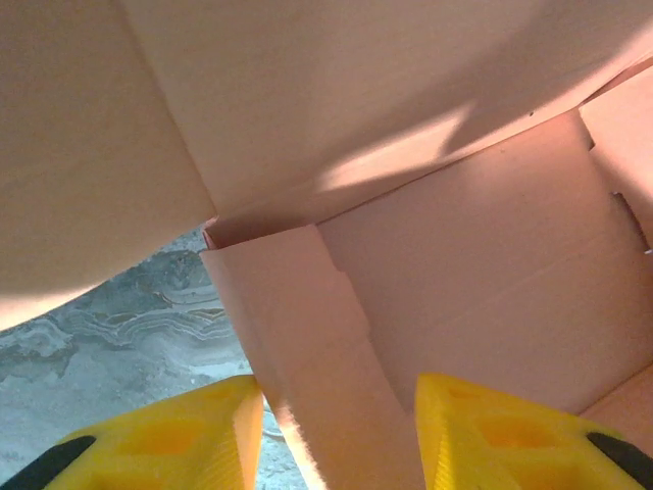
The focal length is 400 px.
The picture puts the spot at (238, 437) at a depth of 2.9 inches.
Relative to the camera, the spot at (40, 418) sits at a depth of 8.4 inches.
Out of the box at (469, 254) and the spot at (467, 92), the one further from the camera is the box at (469, 254).
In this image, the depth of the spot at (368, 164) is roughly 3.9 inches.
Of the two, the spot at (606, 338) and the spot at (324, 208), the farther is the spot at (606, 338).
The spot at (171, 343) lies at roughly 9.1 inches from the camera.
